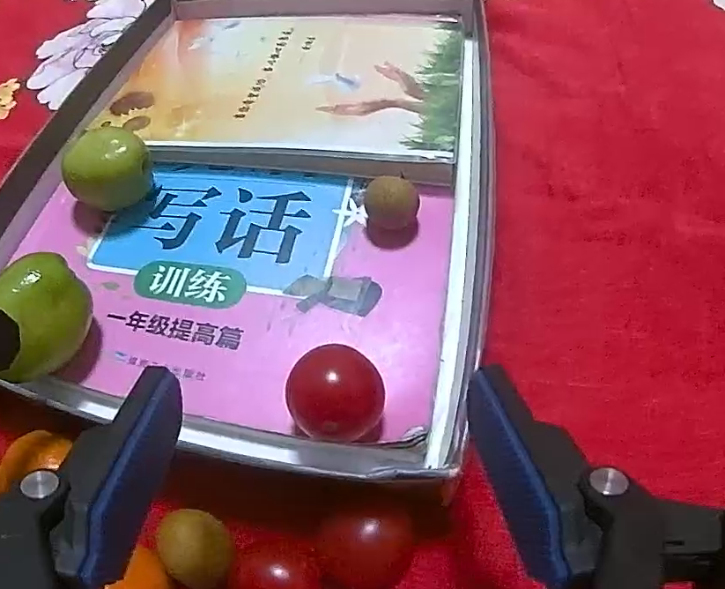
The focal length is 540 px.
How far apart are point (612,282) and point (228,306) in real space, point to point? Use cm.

15.5 cm.

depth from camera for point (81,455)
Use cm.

8.3 cm.

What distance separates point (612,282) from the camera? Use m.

0.202 m.

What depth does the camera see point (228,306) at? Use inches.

8.3 in.

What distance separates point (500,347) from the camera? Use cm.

19.3 cm.

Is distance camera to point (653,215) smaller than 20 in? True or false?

True.

